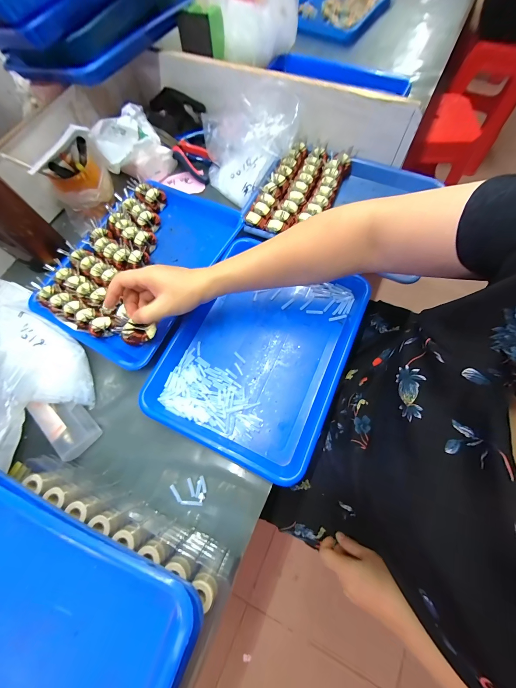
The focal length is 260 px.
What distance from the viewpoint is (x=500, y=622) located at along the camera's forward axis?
158mm

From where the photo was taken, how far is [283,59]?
0.610m

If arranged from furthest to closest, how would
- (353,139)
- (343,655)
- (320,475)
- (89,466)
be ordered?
(343,655), (353,139), (320,475), (89,466)

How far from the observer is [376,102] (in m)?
0.419

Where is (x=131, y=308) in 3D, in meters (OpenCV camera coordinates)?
(-0.178, -0.050, 0.361)

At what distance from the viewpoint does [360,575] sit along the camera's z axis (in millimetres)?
345

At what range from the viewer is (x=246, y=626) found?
82.8cm

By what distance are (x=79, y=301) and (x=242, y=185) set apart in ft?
1.184

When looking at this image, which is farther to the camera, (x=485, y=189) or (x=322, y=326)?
(x=322, y=326)

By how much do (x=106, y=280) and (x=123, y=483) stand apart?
0.309 m

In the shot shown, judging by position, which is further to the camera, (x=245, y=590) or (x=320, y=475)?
(x=245, y=590)

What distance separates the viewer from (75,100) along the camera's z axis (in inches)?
18.78

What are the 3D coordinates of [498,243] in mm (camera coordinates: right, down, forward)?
(192, -80, 204)

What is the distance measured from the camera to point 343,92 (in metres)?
0.430

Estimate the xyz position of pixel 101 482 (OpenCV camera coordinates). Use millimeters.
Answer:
(-209, 185, 343)

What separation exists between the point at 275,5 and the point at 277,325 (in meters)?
0.704

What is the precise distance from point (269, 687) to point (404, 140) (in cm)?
146.7

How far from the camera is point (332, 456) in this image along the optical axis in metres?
0.414

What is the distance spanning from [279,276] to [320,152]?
33.2cm

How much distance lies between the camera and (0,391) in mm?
305

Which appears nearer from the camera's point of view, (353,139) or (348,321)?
(348,321)

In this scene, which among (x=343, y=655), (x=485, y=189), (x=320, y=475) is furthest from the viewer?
(x=343, y=655)

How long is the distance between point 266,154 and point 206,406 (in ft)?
1.478
